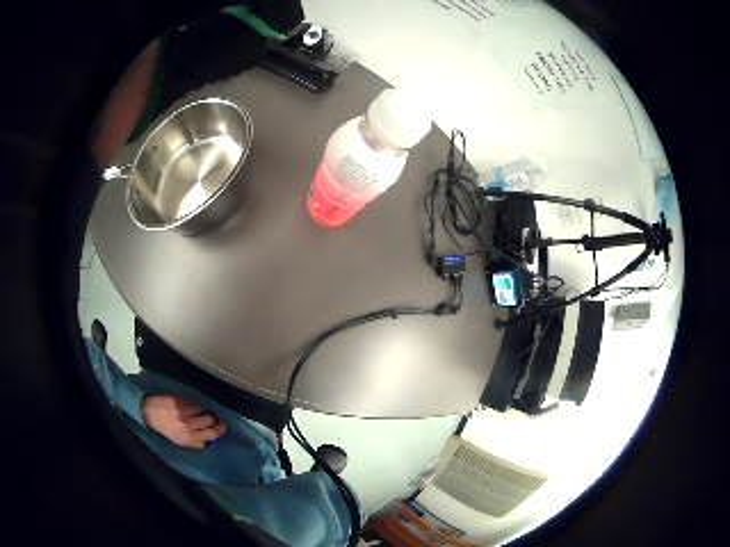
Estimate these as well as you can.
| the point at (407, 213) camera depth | 31.7 centimetres. |
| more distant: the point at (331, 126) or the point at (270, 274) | The point at (331, 126). |
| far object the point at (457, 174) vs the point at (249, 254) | The point at (457, 174). |
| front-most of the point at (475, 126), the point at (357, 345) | The point at (357, 345). |
